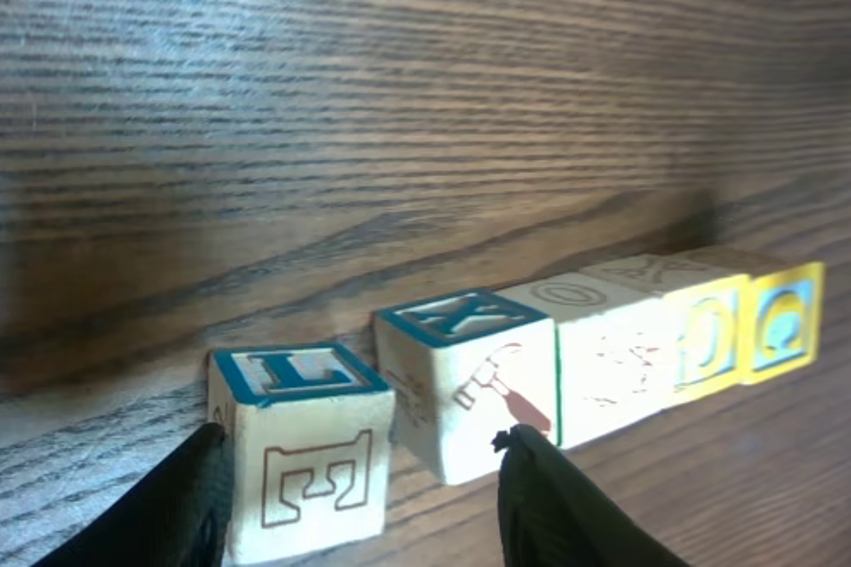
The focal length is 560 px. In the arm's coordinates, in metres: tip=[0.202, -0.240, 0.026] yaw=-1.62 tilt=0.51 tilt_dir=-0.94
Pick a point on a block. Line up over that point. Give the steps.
Block: at (298, 400)
Where the gripper would land: (348, 449)
Gap right in the image ≈ -0.008 m
Gap up in the image ≈ 0.010 m
Image right, in the arm's axes = (cos(yaw), sin(yaw)) = (cos(-1.62), sin(-1.62)) = (-0.049, -0.999)
Image up, in the arm's axes = (-sin(yaw), cos(yaw)) = (0.999, -0.049)
Move = gap right × image right + gap up × image up = -0.008 × (-0.049, -0.999) + 0.010 × (0.999, -0.049) = (0.010, 0.008) m
Goal = tip + move = (0.202, -0.240) + (0.010, 0.008) = (0.212, -0.232) m
Distance to move = √(0.010² + 0.008²) = 0.013 m
Lined up before moving (within 0.02 m)? 0.013 < 0.02, so yes
